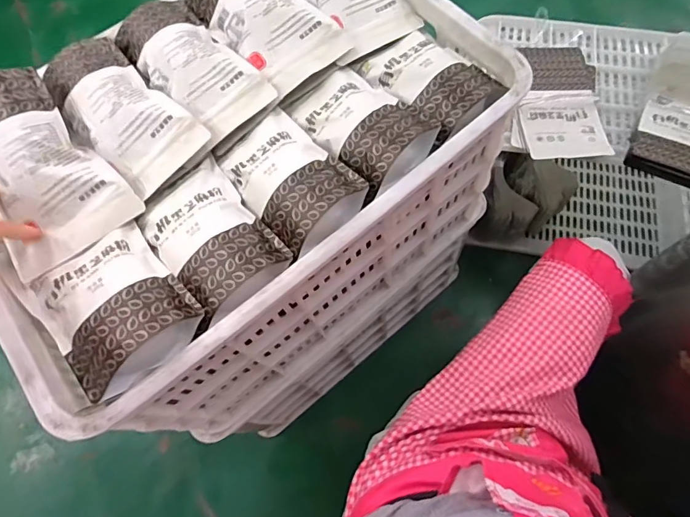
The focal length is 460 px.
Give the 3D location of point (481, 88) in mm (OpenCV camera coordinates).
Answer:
(153, -191, 499)

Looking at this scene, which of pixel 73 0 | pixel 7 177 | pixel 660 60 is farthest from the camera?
pixel 73 0

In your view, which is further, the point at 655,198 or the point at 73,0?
the point at 73,0

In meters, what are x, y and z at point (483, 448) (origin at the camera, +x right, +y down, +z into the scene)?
(0.149, 0.202, 0.492)

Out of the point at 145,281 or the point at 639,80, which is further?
the point at 639,80

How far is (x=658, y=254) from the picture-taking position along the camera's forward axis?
1075mm

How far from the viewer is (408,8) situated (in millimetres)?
587

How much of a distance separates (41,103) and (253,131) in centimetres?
22.0

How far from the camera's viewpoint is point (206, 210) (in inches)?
18.84

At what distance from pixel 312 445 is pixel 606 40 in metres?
1.057

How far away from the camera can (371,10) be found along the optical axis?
1.899ft

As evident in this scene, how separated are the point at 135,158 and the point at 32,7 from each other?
175.7cm

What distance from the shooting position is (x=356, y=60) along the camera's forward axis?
56.2cm

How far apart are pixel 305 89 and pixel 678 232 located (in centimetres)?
97.8

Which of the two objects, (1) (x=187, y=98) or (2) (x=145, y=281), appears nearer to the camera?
(2) (x=145, y=281)

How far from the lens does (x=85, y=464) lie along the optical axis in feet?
3.371

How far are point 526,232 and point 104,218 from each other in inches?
35.28

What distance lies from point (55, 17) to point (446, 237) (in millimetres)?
1771

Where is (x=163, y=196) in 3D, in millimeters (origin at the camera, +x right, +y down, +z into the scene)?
(-198, -69, 514)

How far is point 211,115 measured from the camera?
52.5 cm

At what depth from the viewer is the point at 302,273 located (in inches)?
17.79

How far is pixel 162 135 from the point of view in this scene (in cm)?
51.0

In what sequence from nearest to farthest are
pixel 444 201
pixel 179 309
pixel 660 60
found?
pixel 179 309, pixel 444 201, pixel 660 60
